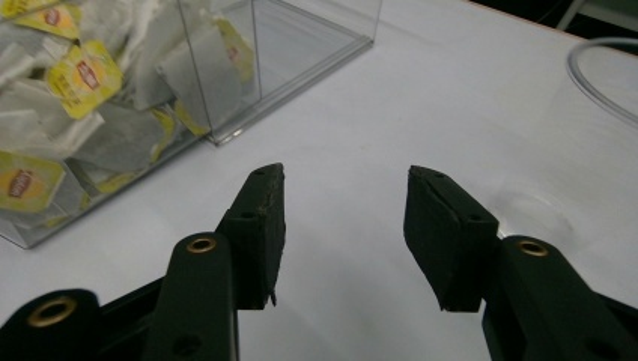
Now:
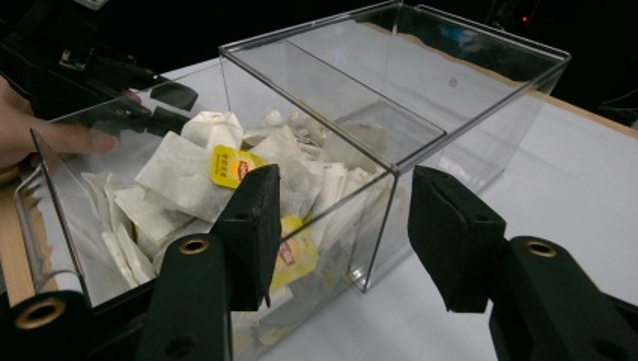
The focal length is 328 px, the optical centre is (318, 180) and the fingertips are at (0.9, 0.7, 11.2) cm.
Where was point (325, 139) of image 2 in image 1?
out of view
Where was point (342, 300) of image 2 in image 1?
[192, 153]
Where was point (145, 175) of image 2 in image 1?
out of view
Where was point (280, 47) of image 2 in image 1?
out of view
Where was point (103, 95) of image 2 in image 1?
out of view
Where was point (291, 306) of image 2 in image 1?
[119, 146]
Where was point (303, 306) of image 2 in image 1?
[137, 148]
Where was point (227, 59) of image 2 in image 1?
out of view
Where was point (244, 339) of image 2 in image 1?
[54, 167]
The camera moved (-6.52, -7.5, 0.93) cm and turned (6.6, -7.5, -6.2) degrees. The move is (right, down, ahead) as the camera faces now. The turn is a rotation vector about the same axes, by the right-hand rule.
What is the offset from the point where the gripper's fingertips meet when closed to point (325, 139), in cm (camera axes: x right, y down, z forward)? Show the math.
In image 1: out of view, so can't triangulate
Depth ≈ 18.4 cm
Right of the camera = (x - centre x) · depth / focal length = (325 - 318) · 18.4 / 328 = 0.4 cm
Down from the camera = (y - centre y) · depth / focal length = (139 - 180) · 18.4 / 328 = -2.3 cm
From the fingertips = (right, down, depth) - fingertips = (0.4, -2.3, 18.4) - (0.9, 0.7, 11.2) = (-0.5, -3.0, 7.2) cm
Between the fingers? no
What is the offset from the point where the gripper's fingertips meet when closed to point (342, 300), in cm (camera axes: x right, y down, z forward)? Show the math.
In image 1: (192, 153)
Lens distortion: small
With the camera's turn undone = (192, 153) rotated by (-6.6, 7.5, 6.2) degrees = (241, 181)
Disparity in y = 181 - 300 = -119 px
Pixels from centre = 181 - 180 = 1 px
Depth = (focal length · move down - pixels from centre · move ahead) / disparity = (328 · (-7.5) - 1 · 0.93) / (-119) = (-2460 - 0.93) / (-119) = -2460.93 / (-119) = 20.7 cm
Right of the camera = (x - centre x) · depth / focal length = (342 - 318) · 20.7 / 328 = 1.5 cm
Down from the camera = (y - centre y) · depth / focal length = (300 - 180) · 20.7 / 328 = 7.6 cm
From the fingertips = (right, down, depth) - fingertips = (1.5, 7.6, 20.7) - (0.9, 0.7, 11.2) = (0.6, 6.9, 9.5) cm
Between the fingers? no
